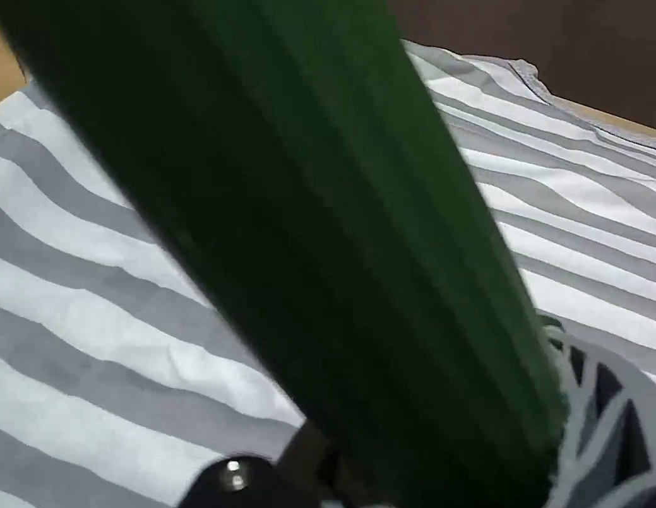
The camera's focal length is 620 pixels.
The distance between the lens and the surface at x=463, y=139 is 313 mm.
The distance between the lens and the surface at x=99, y=431 is 157 mm.
The distance between the lens and the surface at x=623, y=16 is 880 mm.
The distance between the lens and the surface at x=518, y=188 is 285 mm.
The distance between the lens and the surface at x=339, y=362 is 73 mm.
The distance between the lens and the surface at x=647, y=22 is 872 mm.
By my estimate, the surface at x=206, y=183 is 62 mm from the camera.
